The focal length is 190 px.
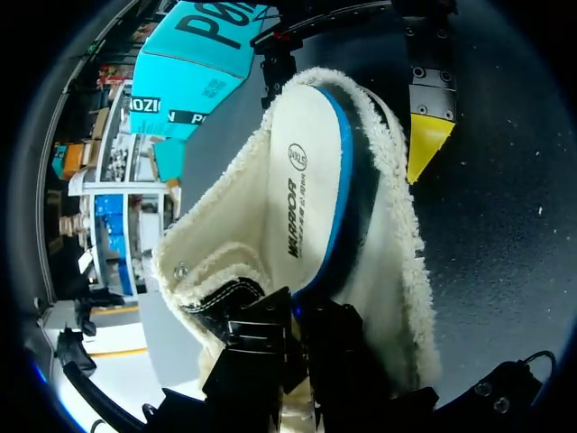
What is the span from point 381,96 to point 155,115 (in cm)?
35.3

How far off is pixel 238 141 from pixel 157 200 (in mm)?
2045

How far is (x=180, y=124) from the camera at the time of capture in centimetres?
30.0

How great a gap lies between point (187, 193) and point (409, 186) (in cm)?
39.2

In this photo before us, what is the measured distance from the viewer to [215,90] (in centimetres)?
21.2

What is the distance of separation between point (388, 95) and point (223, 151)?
0.706 ft

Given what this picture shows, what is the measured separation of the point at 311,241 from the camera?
0.089 m

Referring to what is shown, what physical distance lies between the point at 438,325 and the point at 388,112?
0.126 metres

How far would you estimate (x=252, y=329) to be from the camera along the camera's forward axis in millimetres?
66

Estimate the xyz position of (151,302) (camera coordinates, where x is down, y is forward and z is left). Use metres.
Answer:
(0.187, 0.321, 0.326)

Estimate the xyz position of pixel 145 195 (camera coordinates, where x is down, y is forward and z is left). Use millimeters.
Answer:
(-279, 1583, 1568)

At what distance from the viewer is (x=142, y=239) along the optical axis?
5.185 ft

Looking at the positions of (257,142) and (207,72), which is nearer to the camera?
(257,142)

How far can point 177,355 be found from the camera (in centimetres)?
20.6

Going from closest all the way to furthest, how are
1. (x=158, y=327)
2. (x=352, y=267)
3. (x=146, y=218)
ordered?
(x=352, y=267), (x=158, y=327), (x=146, y=218)

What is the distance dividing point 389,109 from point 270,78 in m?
0.082

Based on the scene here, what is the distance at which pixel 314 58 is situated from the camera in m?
0.123

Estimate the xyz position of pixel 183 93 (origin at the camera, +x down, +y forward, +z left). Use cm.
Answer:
(-18.8, 19.9, 16.0)

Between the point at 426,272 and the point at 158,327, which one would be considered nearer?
the point at 426,272

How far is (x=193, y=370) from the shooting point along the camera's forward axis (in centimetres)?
19.0

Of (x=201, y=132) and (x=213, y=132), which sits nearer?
(x=213, y=132)

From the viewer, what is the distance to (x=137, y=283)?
151.5 centimetres

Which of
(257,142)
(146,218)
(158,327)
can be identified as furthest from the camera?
(146,218)
